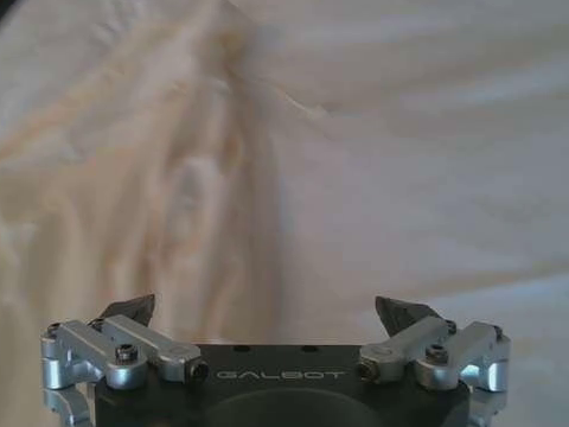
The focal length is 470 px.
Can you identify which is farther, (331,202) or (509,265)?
(331,202)

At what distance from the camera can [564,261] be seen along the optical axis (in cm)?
27.0

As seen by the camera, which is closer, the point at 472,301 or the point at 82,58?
the point at 472,301

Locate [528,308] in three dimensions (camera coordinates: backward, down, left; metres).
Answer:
(-0.263, 0.051, -0.130)

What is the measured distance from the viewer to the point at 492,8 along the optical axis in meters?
0.405

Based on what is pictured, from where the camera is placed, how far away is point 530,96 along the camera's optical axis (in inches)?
13.30

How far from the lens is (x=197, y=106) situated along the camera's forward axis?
0.436 metres

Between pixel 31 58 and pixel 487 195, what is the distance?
70.0 cm

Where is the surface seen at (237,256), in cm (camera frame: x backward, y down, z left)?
(-31.9, 2.9, 3.2)

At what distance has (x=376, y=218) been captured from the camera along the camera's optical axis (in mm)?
328

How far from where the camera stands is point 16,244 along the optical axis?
0.409 meters

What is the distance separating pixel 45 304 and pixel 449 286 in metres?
0.314

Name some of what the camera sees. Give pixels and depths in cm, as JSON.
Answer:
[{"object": "cream cloth", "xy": [107, 183], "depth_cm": 45.1}]

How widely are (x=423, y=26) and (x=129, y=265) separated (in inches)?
13.01

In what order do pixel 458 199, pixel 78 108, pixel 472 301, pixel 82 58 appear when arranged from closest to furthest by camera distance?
pixel 472 301 < pixel 458 199 < pixel 78 108 < pixel 82 58

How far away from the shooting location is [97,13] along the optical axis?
0.718 metres

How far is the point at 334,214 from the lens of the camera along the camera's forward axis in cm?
34.2

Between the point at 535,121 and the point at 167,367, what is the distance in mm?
301
